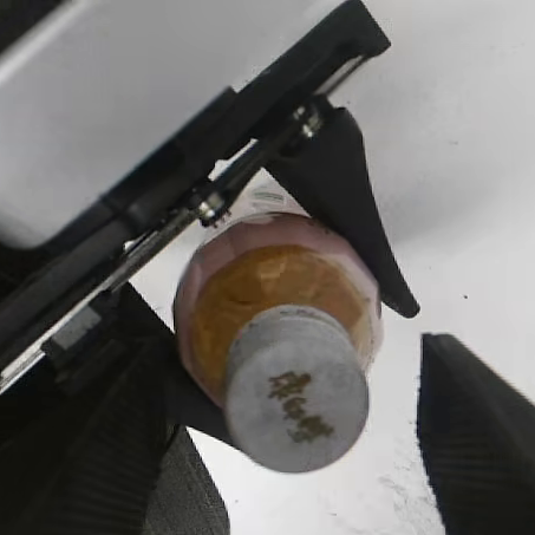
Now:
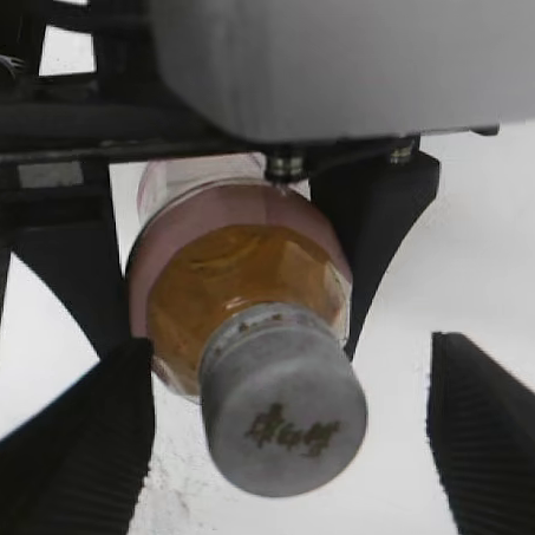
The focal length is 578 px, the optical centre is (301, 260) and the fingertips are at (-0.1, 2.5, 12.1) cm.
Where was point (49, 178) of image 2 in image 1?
[76, 331]
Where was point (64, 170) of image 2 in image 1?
[82, 318]
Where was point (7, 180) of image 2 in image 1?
[53, 351]
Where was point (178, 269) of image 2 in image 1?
[197, 332]
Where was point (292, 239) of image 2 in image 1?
[261, 254]
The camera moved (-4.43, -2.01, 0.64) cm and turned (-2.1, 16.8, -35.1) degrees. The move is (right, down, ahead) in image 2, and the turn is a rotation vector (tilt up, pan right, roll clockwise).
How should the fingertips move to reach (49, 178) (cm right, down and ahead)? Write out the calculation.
In image 1: (76, 331)
Lens distortion: small
Without the rotation = (76, 331) rotated by (2.1, -16.8, 35.1) degrees = (-134, 96)
Disparity in x = -134 - 49 = -183 px
Pixels from centre = -134 - 301 = -435 px
Depth = (focal length * move right - pixels from centre * move ahead) / disparity = (578 * (-4.43) - (-435) * 0.64) / (-183) = (-2560.54 - (-278.4)) / (-183) = -2282.14 / (-183) = 12.5 cm
Right of the camera = (x - centre x) * depth / focal length = (49 - 301) * 12.5 / 578 = -5.4 cm
Down from the camera = (y - centre y) * depth / focal length = (178 - 260) * 12.5 / 578 = -1.8 cm
From the fingertips = (right, down, depth) - fingertips = (-5.4, -1.8, 12.5) - (-0.1, 2.5, 12.1) = (-5.3, -4.3, 0.4) cm
Between the fingers? no
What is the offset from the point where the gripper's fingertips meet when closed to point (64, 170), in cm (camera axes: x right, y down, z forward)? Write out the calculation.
In image 1: (82, 318)
Lens distortion: small
Without the rotation = (82, 318) rotated by (2.1, -16.8, 35.1) degrees = (-118, 89)
Disparity in x = -118 - 64 = -182 px
Pixels from centre = -118 - 301 = -419 px
Depth = (focal length * move right - pixels from centre * move ahead) / disparity = (578 * (-4.43) - (-419) * 0.64) / (-182) = (-2560.54 - (-268.16)) / (-182) = -2292.38 / (-182) = 12.6 cm
Right of the camera = (x - centre x) * depth / focal length = (64 - 301) * 12.6 / 578 = -5.2 cm
Down from the camera = (y - centre y) * depth / focal length = (170 - 260) * 12.6 / 578 = -2.0 cm
From the fingertips = (right, down, depth) - fingertips = (-5.2, -2.0, 12.6) - (-0.1, 2.5, 12.1) = (-5.1, -4.5, 0.5) cm
Between the fingers? no
